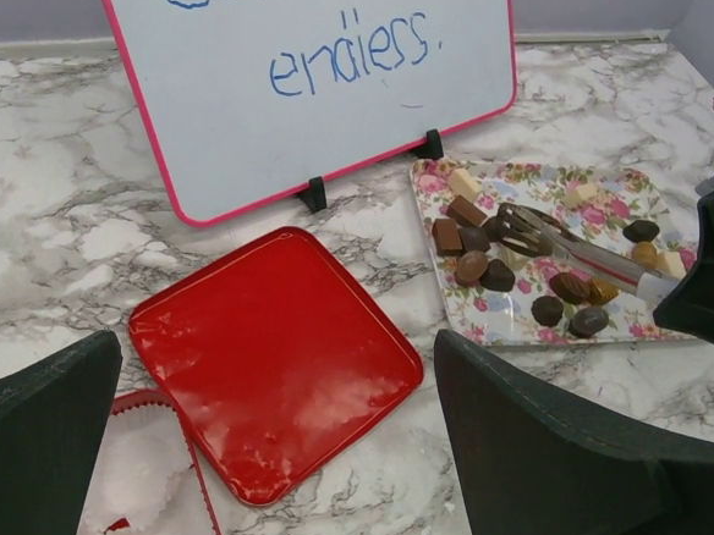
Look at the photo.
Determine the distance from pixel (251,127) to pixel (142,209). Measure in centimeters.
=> Approx. 12.5 centimetres.
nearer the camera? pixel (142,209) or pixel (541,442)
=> Pixel (541,442).
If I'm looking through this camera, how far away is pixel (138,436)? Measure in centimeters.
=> Approx. 35.6 centimetres.
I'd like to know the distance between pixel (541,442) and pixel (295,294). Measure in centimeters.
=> Approx. 37.5 centimetres.
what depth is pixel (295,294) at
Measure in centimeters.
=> Approx. 45.5 centimetres.
